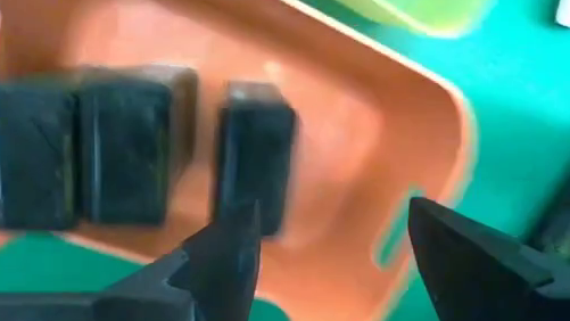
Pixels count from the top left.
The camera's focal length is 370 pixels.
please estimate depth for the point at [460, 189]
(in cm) 25.5
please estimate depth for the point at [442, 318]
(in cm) 8.7
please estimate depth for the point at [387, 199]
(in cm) 19.8
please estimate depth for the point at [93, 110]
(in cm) 13.1
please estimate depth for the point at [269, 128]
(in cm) 13.8
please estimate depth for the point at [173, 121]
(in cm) 14.7
